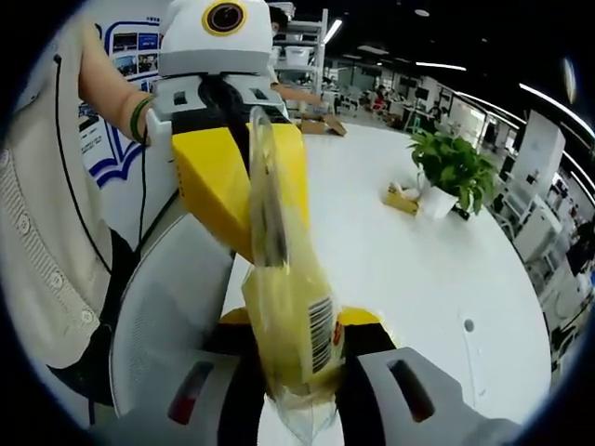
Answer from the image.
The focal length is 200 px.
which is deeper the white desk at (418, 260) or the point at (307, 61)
That would be the point at (307, 61).

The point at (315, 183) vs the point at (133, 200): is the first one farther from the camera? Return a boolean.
False

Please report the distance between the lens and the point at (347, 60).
4348 mm from the camera.

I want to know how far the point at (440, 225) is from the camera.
Its depth is about 593 mm.

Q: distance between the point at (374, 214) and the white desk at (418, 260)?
About 218 mm, straight-line.

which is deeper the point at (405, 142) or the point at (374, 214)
The point at (405, 142) lies farther out.

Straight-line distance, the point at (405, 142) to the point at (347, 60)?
Roughly 5175 mm in a straight line.

